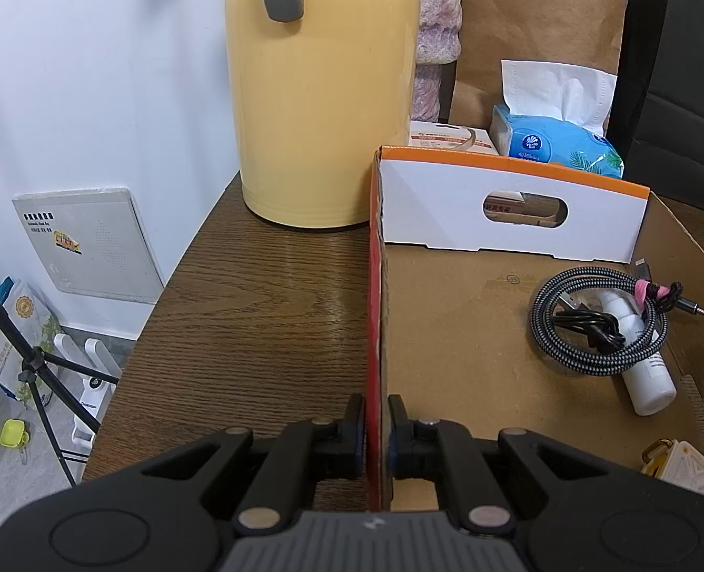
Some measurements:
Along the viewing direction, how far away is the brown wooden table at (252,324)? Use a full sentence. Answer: Measured from the camera, the brown wooden table at (252,324) is 23.3 cm away.
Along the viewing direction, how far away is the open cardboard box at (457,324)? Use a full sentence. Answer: Measured from the camera, the open cardboard box at (457,324) is 23.1 cm away.
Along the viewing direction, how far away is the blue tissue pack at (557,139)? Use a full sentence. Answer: Measured from the camera, the blue tissue pack at (557,139) is 33.1 cm away.
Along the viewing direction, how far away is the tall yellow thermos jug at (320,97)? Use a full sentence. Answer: Measured from the camera, the tall yellow thermos jug at (320,97) is 22.7 cm away.
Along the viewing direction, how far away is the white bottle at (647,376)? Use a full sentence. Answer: Measured from the camera, the white bottle at (647,376) is 17.0 cm away.
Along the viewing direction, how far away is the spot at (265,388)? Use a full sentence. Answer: Measured from the camera, the spot at (265,388) is 20.2 cm away.
